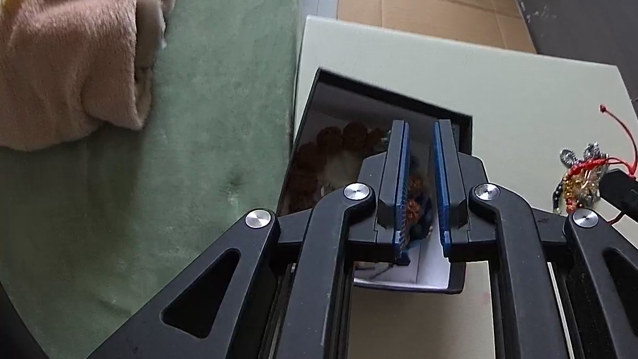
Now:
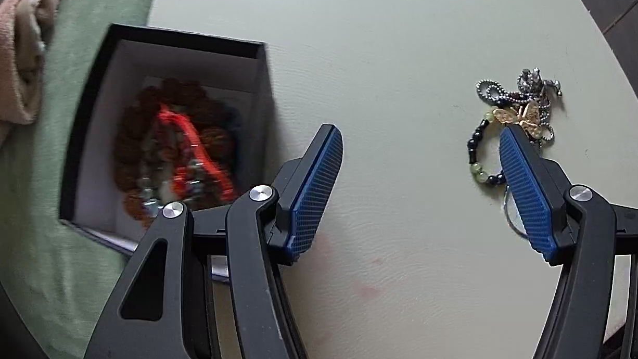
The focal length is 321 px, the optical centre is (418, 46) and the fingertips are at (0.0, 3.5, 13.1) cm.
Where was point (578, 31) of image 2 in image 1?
[622, 116]
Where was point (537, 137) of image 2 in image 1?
[594, 194]
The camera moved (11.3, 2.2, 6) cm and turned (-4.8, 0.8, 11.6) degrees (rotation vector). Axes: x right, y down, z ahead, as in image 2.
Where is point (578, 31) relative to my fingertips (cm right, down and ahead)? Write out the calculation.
Match in image 1: (622, 116)
Lens distortion: too large to triangulate
Depth by eye ≈ 31.4 cm
Right of the camera ≈ 17.1 cm
Down from the camera ≈ -1.6 cm
Offset = (right, down, depth) − fingertips = (17.1, -1.6, 31.4) − (0.0, 3.5, 13.1) = (17.1, -5.1, 18.3) cm
Between the fingers? no
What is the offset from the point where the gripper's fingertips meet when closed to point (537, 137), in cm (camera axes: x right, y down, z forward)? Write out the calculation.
Match in image 1: (594, 194)
Lens distortion: too large to triangulate
Depth by eye ≈ 22.0 cm
Right of the camera ≈ 8.8 cm
Down from the camera ≈ 6.7 cm
Offset = (right, down, depth) − fingertips = (8.8, 6.7, 22.0) − (0.0, 3.5, 13.1) = (8.8, 3.2, 8.9) cm
Between the fingers? no
